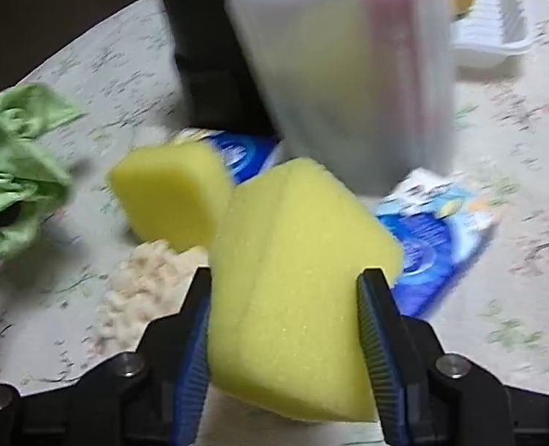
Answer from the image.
What's the z-distance of the spot at (391, 120) from the camera? I need it in meters. A rough figure will do. Just the number.
=> 0.21
the cream knitted cloth located at (147, 294) further than 0.4 metres from cam
(Y/N)
=> N
The yellow sponge located at (298, 290): more than 0.2 metres from the lens or not? (Y/N)
=> N
Check if the spot at (258, 250) is closer to camera than the spot at (451, 131). (Y/N)
=> Y
In this picture, how far from the camera is the spot at (341, 341)? I need it in meters. A rough figure will do. Just the number.
=> 0.11
distance camera the spot at (487, 9)
I need it in meters. A rough figure will do. Just the number.
=> 0.35
Is the distance from the camera to the spot at (424, 353) smaller than the distance from the camera to the spot at (511, 205)? (Y/N)
=> Y
